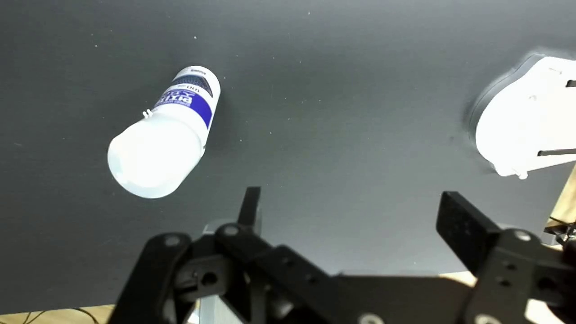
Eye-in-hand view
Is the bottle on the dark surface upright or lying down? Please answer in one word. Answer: Lying
What distance is the spot at pixel (466,223) from the camera at? I need it in centimeters. Roughly is fine. Answer: It's 14 cm away.
Of the spot at pixel (465,225) and the spot at pixel (237,38), which lies nearer to the camera? Answer: It looks like the spot at pixel (465,225) is nearer.
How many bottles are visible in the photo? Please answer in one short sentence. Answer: There is one bottle visible.
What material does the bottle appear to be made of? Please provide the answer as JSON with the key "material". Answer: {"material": "plastic"}
Give me the depth of the bottle near (185,99). I need it in centimeters. Roughly is fine. Answer: The bottle near (185,99) sits about 33 cm away.
Give the depth of the spot near (531,112) relative to the camera. I need it in centimeters. Roughly is fine. Answer: Roughly 49 cm from the viewpoint.
